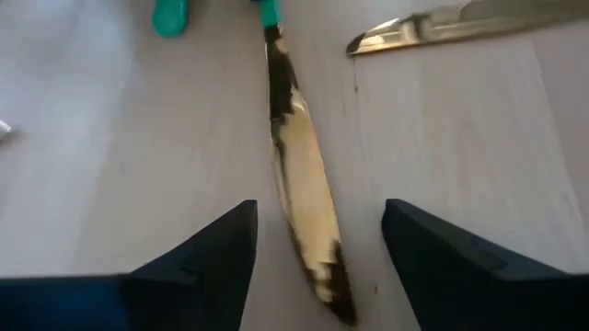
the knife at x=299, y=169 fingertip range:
2 centimeters
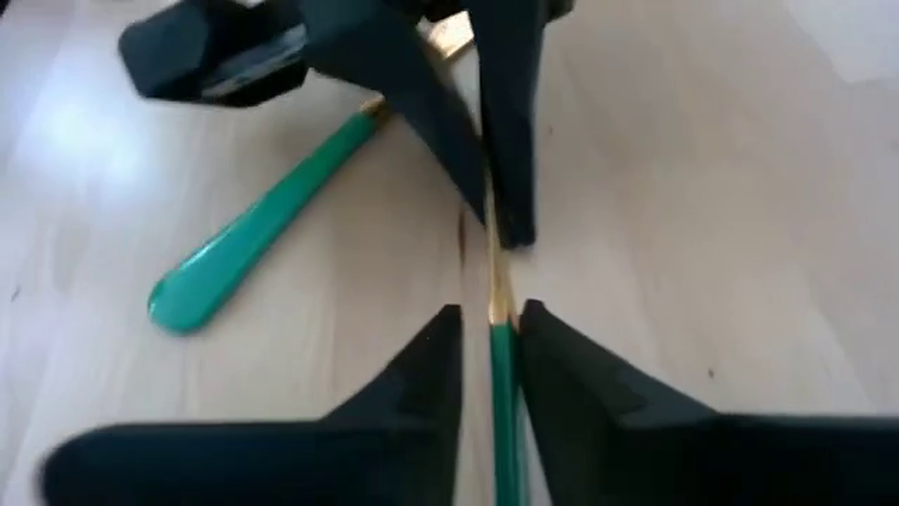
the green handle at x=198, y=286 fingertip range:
9 centimeters
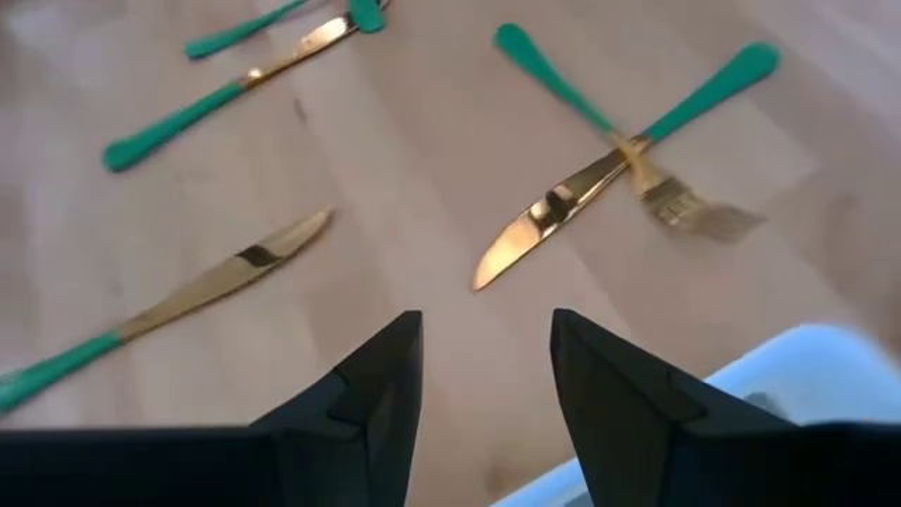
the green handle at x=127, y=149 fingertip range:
30 centimeters
